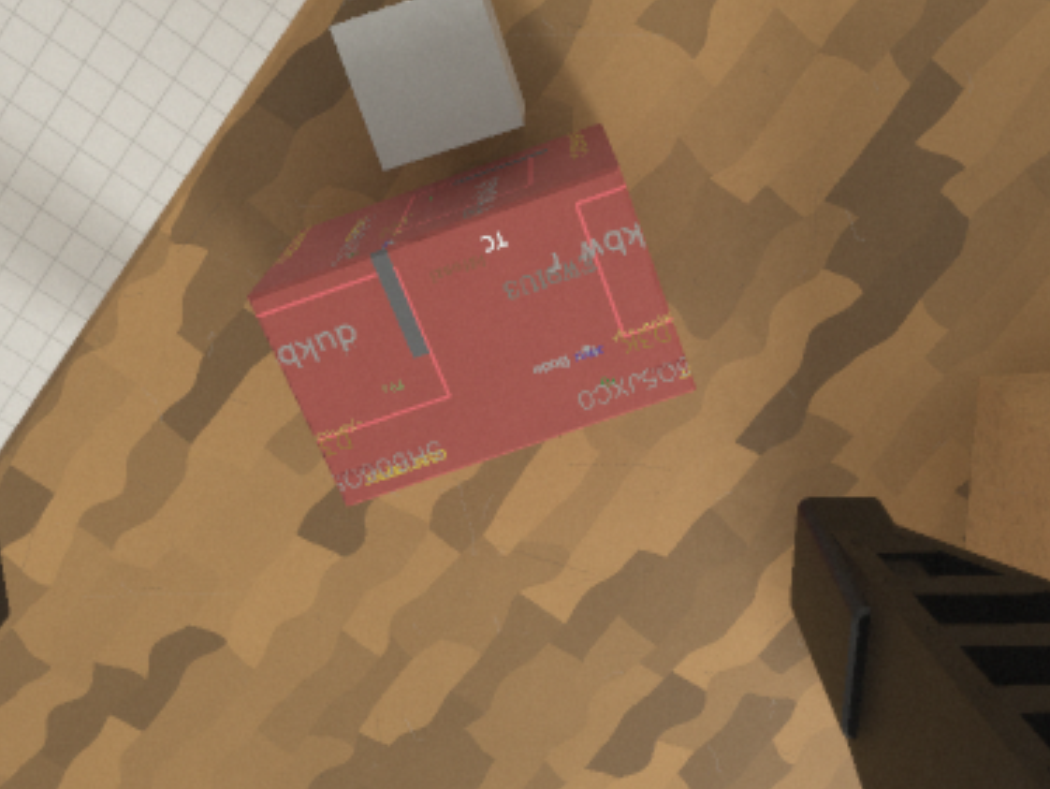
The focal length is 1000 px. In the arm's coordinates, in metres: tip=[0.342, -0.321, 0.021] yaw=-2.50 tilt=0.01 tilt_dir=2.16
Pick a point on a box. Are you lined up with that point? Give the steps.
Box: pixel (473, 318)
Going straight down, the gripper lands at: (446, 349)
Gap right in the picture ≈ 0.004 m
Gap up in the picture ≈ 0.006 m
Picture right, in the arm's axes = (cos(yaw), sin(yaw)) = (cos(-2.50), sin(-2.50)) = (-0.801, -0.598)
Picture up, in the arm's axes = (-sin(yaw), cos(yaw)) = (0.598, -0.801)
Move = gap right × picture right + gap up × picture up = 0.004 × (-0.801, -0.598) + 0.006 × (0.598, -0.801) = (0.000, -0.007) m
Target = tip + move = (0.342, -0.321) + (0.000, -0.007) = (0.342, -0.328) m
Length of the move = √(0.000² + (-0.007)²) = 0.007 m
Lined up (within 0.02 m)? 0.007 < 0.02, so yes
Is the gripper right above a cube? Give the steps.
Cube: pixel (430, 74)
Going straight down, the gripper lands at: (446, 349)
Gap right in the picture ≈ -0.003 m
Gap up in the picture ≈ 0.046 m
Picture right, in the arm's axes = (cos(yaw), sin(yaw)) = (cos(-2.50), sin(-2.50)) = (-0.801, -0.598)
Picture up, in the arm's axes = (-sin(yaw), cos(yaw)) = (0.598, -0.801)
Move = gap right × picture right + gap up × picture up = -0.003 × (-0.801, -0.598) + 0.046 × (0.598, -0.801) = (0.030, -0.035) m
Target = tip + move = (0.342, -0.321) + (0.030, -0.035) = (0.372, -0.356) m
Length of the move = √(0.030² + (-0.035)²) = 0.046 m
Lined up (within 0.02 m)? 0.046 ≥ 0.02, so no
